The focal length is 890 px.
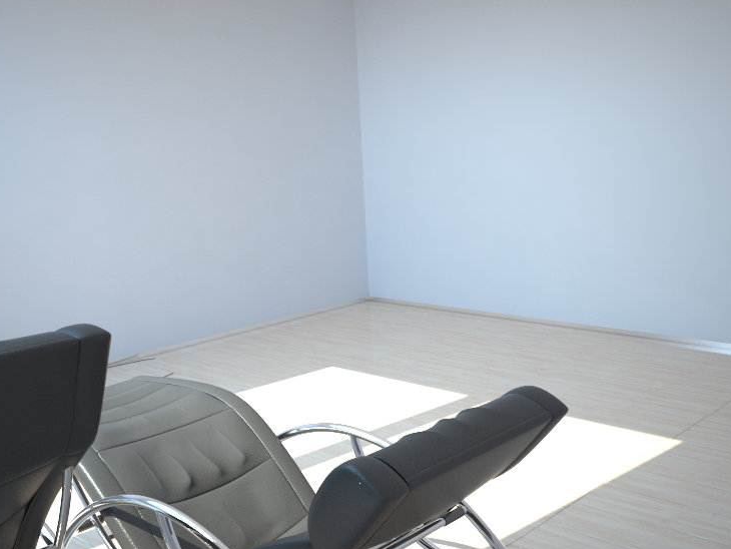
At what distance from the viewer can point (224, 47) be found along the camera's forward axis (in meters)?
7.20

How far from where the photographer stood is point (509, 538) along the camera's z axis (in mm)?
3576

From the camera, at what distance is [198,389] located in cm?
342

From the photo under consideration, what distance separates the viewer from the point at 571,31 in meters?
6.72

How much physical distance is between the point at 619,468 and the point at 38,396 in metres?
3.04

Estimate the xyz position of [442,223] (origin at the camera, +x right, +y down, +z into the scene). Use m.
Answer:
(0.68, -0.45, 7.88)

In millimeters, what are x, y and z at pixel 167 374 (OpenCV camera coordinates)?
(-1408, 711, 6350)

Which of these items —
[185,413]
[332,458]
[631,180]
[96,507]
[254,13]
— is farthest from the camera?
[254,13]

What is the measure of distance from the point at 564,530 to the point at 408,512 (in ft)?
5.89

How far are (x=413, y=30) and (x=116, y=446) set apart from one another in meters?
5.64

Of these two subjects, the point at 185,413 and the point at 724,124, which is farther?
the point at 724,124

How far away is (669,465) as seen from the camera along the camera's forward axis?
4229mm

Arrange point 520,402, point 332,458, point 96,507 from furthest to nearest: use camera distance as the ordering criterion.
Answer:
point 332,458
point 96,507
point 520,402

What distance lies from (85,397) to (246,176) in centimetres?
550

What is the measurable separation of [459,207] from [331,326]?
1505 millimetres

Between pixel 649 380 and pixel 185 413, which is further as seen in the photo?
pixel 649 380

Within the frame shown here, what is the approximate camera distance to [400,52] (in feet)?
26.0

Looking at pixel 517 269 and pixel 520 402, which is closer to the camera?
pixel 520 402

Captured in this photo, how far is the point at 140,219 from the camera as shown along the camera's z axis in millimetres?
6759

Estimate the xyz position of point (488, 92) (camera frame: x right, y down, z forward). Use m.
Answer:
(1.01, -1.50, 7.33)

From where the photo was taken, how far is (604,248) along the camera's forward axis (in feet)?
22.3

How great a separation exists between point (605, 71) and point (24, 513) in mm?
5464

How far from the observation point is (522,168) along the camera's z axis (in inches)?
284
